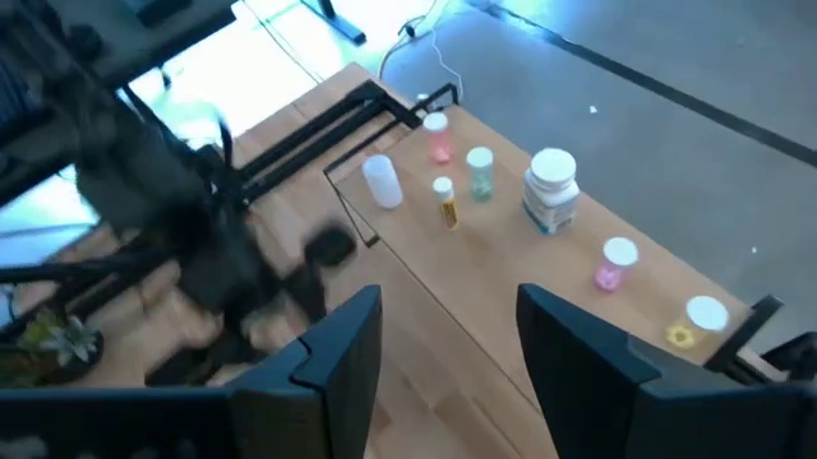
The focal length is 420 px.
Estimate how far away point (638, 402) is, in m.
0.057
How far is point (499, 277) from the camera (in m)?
0.415
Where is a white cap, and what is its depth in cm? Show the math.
Location: (707, 313)
Edge pixels: (702, 327), (712, 298)
Size in the image = sqrt((712 - 702)^2 + (327 - 298)^2) = 31 px
True size: about 2.4 cm
Distance from the camera = focal length * true size / size in the image = 420 * 2.4 / 31 = 32.5 cm
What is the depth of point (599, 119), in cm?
180.1
